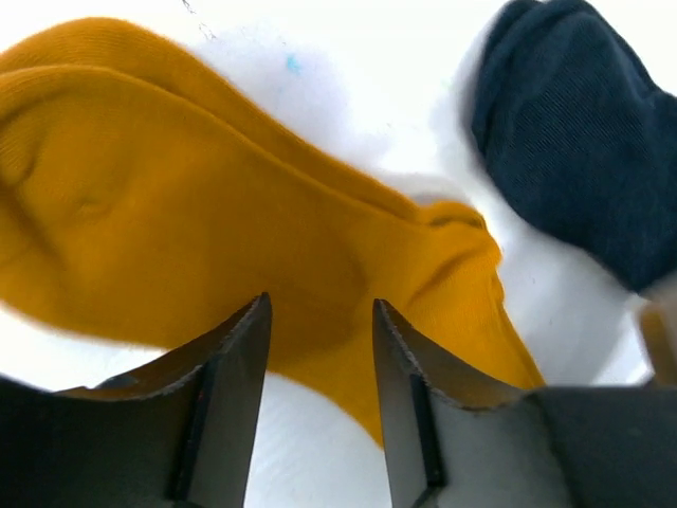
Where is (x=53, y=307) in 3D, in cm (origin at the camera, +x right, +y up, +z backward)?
(-9.3, -1.7, -13.4)

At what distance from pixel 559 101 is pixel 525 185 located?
1.36 inches

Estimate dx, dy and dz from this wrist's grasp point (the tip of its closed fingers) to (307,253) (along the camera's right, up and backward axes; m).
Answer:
(-0.006, 0.019, -0.011)

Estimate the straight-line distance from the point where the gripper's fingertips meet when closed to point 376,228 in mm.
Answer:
38

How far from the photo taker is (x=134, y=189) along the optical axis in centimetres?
13.6

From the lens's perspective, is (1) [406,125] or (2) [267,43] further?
(1) [406,125]

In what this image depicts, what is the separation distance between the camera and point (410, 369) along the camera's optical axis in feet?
0.273

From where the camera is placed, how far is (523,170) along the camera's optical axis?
17.0cm

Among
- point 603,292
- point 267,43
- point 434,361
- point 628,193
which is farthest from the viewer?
point 603,292

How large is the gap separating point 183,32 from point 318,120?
0.051 m

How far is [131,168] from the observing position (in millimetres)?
133

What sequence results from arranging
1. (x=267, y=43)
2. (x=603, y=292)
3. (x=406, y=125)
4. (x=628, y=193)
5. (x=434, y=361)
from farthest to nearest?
(x=603, y=292), (x=628, y=193), (x=406, y=125), (x=267, y=43), (x=434, y=361)

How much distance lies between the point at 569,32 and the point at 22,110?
18.3cm

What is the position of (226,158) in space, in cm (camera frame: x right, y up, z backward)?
(-3.8, 3.4, -14.1)

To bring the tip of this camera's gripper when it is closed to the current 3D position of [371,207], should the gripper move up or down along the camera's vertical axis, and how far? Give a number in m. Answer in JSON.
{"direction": "up", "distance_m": 0.036}

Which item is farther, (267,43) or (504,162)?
(504,162)

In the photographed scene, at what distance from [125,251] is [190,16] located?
0.079 meters

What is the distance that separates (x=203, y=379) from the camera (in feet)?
0.261

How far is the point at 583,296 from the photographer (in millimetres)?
216

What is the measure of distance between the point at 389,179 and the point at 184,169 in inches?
3.01

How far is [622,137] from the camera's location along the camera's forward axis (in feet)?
0.593

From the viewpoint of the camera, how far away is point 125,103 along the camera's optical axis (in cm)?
12.5

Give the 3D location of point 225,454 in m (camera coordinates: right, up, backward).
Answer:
(-0.025, -0.045, -0.093)

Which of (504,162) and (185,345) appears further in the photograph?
(504,162)

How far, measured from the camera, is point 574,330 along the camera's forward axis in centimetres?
22.1

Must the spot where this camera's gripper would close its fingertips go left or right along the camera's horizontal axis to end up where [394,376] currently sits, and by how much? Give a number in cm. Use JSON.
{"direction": "right", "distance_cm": 1.9}
